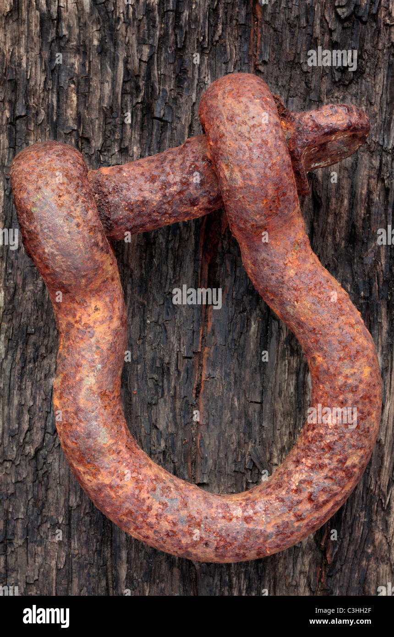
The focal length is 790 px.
1. Tell me if the corroded iron ring is farther away than the spot at pixel <24, 466>.
A. No
B. Yes
A
2. Would you say the spot at pixel <150, 274> lies more than 9.9 cm from where the camera is?
A. Yes
B. No
A
3. How far into the scene is the spot at pixel <179, 121>, counting from the camera?
A. 33.8 cm
B. 22.3 cm
B
4. Using depth, how far is the spot at pixel <24, 466> from the corroded iron ring at pixel <274, 276>?
A. 16.8 cm
B. 29.5 cm
C. 52.0 cm
D. 9.5 cm
D
5. what is distance between the spot at pixel <124, 129> and the spot at pixel <150, 274>
A. 4.2 cm
B. 1.3 cm
C. 2.3 cm
D. 0.7 cm
A
6. Tell me how far into the scene the spot at pixel <124, 129> sits, measured from the camera.
A. 38.7 cm
B. 22.3 cm
B
